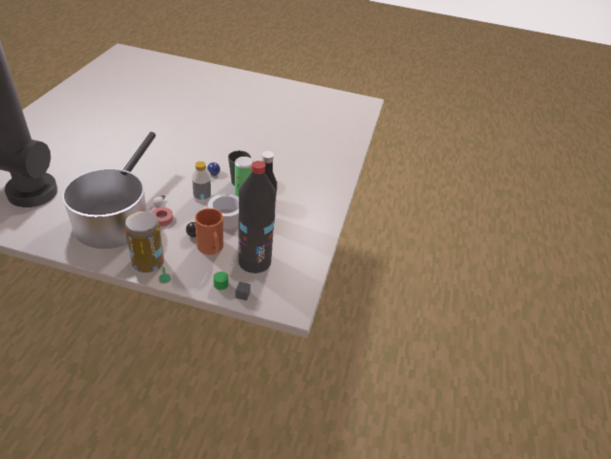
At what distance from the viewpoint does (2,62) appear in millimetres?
1204

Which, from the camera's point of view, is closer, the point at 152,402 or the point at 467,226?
the point at 152,402

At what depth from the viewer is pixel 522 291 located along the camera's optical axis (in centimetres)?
239.1

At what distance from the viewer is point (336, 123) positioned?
1926mm

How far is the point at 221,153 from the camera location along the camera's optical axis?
1714 mm

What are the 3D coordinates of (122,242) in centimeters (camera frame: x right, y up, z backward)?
(-48.0, -3.4, -135.2)

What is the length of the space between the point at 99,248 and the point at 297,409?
0.934 m

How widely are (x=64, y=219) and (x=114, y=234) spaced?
198 mm

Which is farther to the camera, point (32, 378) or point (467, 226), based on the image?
point (467, 226)

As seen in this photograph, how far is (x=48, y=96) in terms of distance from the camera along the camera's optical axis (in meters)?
1.882

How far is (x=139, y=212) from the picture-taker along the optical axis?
1251mm

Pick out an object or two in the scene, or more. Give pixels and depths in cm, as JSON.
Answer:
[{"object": "mug", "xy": [209, 234], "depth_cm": 131.7}, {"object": "block", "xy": [242, 291], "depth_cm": 124.5}, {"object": "jar", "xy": [144, 241], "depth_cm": 122.1}]

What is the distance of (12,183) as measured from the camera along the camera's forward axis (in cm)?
145.2

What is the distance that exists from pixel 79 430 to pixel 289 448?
0.706 m

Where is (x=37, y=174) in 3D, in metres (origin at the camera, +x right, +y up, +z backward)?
(-0.726, 0.149, -1.395)

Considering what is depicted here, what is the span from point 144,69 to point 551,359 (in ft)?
6.726

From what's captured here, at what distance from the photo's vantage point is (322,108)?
2001 millimetres
